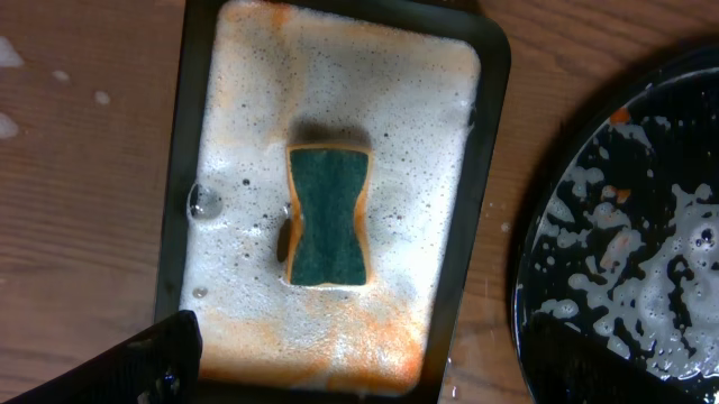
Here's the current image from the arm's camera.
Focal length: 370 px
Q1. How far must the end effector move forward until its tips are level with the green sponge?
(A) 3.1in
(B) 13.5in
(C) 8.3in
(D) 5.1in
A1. D

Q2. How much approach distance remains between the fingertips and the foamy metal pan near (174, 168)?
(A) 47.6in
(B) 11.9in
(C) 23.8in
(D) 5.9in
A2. D

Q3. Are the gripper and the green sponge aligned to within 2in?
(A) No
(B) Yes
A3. B

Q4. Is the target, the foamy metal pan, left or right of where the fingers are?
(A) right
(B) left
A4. B

